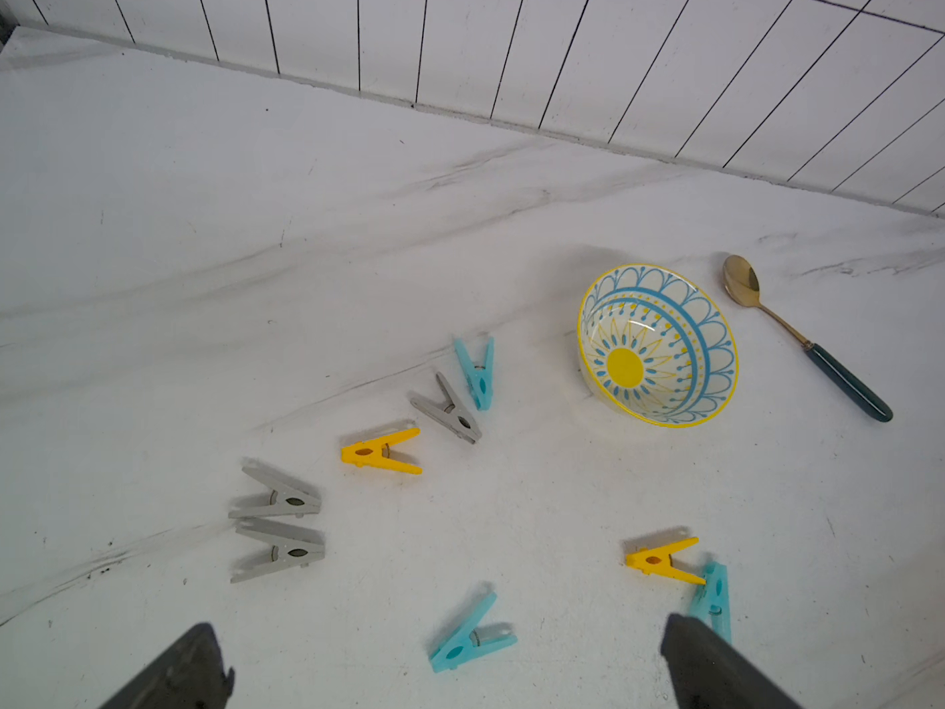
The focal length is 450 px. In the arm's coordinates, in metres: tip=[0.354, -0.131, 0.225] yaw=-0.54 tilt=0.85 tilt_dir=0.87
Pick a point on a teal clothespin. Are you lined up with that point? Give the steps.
Teal clothespin: at (468, 638)
Where the gripper would land if lowered straight down: (372, 590)
Gap right in the picture ≈ 0.060 m
Gap up in the picture ≈ -0.026 m
Picture right, in the arm's axes = (cos(yaw), sin(yaw)) = (cos(-0.54), sin(-0.54)) = (0.858, -0.514)
Picture up, in the arm's axes = (-sin(yaw), cos(yaw)) = (0.514, 0.858)
Move = gap right * picture right + gap up * picture up = 0.060 * (0.858, -0.514) + (-0.026) * (0.514, 0.858) = (0.038, -0.053) m
New position = tip + move = (0.354, -0.131) + (0.038, -0.053) = (0.392, -0.184) m
Length of the move = sqrt(0.038^2 + (-0.053)^2) = 0.065 m
Lined up (within 0.02 m)? 0.065 >= 0.02, so no
